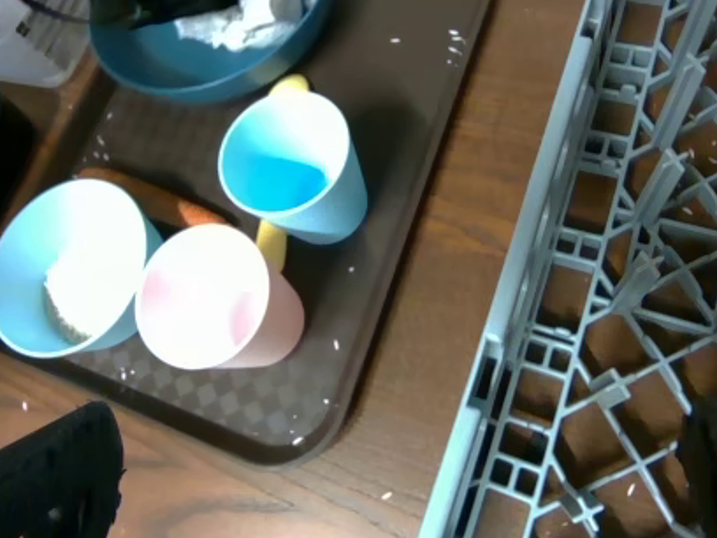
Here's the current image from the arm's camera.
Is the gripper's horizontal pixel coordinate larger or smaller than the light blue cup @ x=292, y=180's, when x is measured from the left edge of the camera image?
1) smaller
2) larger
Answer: 2)
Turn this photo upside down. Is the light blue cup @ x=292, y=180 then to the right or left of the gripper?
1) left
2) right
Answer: 2)
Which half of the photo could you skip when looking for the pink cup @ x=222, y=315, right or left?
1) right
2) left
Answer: 1)
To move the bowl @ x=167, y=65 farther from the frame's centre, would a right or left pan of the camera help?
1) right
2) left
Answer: 1)
